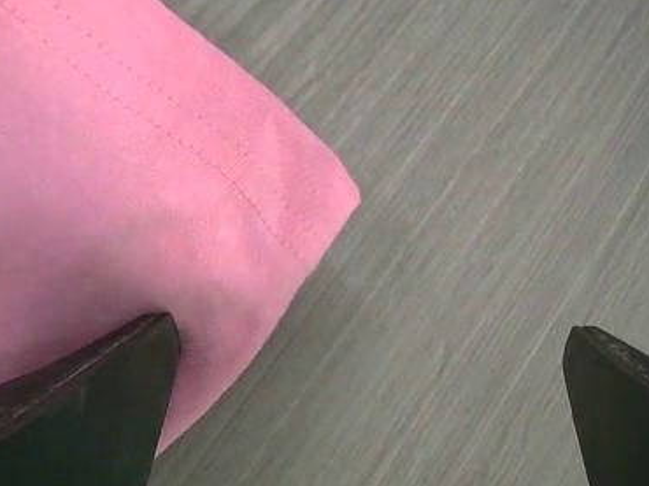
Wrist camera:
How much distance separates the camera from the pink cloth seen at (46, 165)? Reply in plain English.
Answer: Seen from the camera, the pink cloth lies at a depth of 0.13 m.
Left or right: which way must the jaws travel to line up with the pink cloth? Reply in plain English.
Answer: To reach the pink cloth, the hand has to go left.
